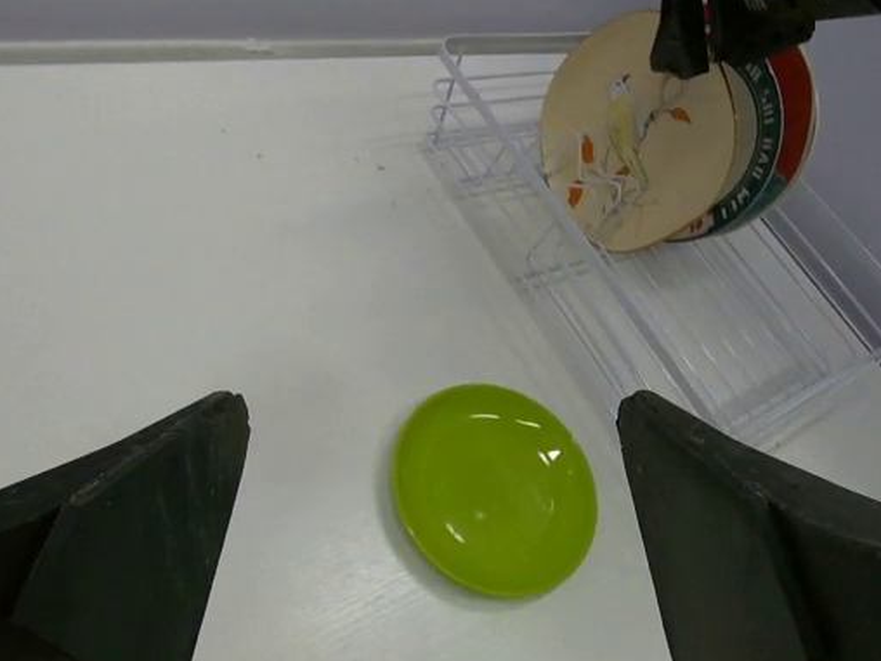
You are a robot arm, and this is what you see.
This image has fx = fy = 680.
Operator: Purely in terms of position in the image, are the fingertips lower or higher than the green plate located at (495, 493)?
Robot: higher
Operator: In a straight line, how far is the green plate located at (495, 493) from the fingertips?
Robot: 0.34 m
